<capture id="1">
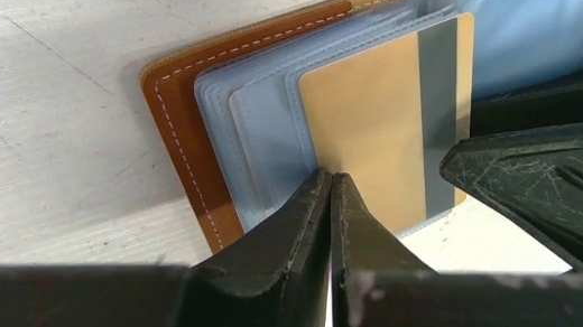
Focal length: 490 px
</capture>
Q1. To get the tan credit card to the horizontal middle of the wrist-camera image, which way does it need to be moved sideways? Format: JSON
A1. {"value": "left"}

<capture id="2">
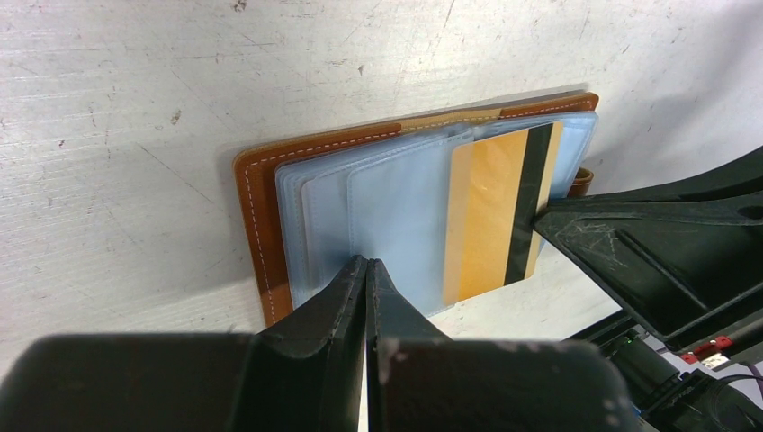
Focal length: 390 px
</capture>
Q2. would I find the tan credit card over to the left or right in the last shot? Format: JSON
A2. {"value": "right"}

